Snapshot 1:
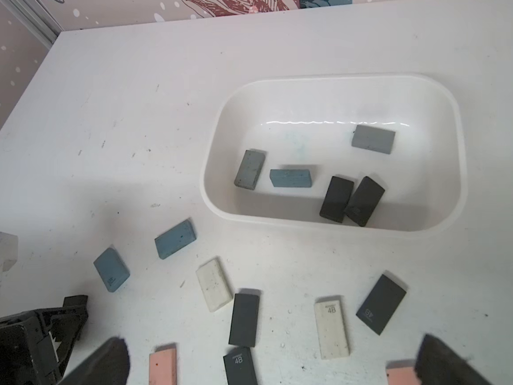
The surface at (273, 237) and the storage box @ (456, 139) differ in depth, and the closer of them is the storage box @ (456, 139).
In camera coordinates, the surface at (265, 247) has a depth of 333 millimetres.
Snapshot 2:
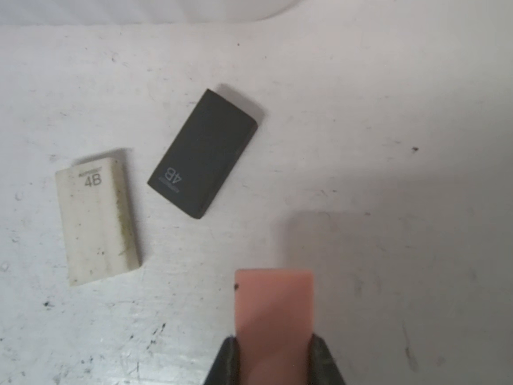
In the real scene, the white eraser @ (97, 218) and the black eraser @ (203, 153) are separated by 49 millimetres, point to point.
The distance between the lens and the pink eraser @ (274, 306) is 89 millimetres.
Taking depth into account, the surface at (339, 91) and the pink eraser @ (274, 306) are 86 millimetres apart.
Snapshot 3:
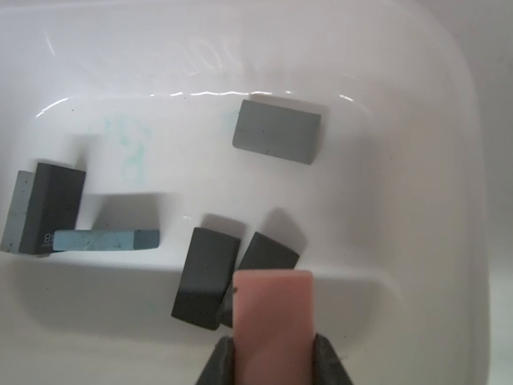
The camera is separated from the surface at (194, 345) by 169 millimetres.
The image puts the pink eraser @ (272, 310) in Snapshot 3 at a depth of 89 millimetres.
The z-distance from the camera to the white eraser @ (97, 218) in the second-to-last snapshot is 124 millimetres.
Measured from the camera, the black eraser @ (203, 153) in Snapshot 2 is 122 millimetres away.
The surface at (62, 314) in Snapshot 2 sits 133 millimetres from the camera.
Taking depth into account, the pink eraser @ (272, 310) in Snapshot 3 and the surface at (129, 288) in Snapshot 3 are 117 millimetres apart.
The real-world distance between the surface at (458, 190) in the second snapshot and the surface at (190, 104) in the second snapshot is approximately 118 millimetres.
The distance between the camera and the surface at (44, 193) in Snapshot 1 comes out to 457 millimetres.
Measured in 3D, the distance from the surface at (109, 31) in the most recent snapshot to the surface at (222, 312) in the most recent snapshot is 139 millimetres.
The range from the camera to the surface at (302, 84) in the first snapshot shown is 343 millimetres.
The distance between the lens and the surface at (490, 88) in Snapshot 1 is 337 millimetres.
